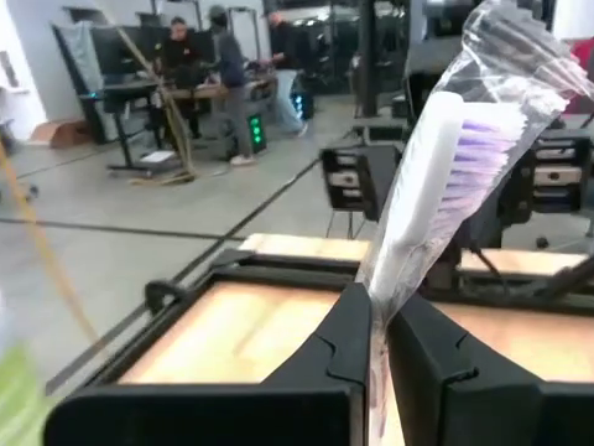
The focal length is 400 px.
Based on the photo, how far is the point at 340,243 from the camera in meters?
0.74

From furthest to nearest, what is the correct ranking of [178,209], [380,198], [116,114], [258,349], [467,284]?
1. [116,114]
2. [178,209]
3. [467,284]
4. [258,349]
5. [380,198]

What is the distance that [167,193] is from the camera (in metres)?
4.04

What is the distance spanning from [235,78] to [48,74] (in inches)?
95.75

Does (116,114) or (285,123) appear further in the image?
(285,123)

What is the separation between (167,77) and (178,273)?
286.0 centimetres

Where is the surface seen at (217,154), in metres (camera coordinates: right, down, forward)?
(-0.956, -0.833, 4.998)

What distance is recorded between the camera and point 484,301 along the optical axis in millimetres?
537

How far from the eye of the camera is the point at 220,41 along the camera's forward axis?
4.71 metres

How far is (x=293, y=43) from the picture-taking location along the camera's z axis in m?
5.33

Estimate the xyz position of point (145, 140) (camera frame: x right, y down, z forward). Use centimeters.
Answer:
(-178.2, -97.5, 494.6)

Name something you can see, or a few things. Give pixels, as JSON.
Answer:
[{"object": "clear wrapper", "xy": [457, 149]}]

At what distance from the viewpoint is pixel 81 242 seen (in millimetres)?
3165

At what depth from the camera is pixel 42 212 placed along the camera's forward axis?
3.90 metres

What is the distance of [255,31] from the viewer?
206.35 inches

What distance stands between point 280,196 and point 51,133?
11.485ft

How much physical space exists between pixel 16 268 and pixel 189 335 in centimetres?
287.5

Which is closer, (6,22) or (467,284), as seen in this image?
(467,284)
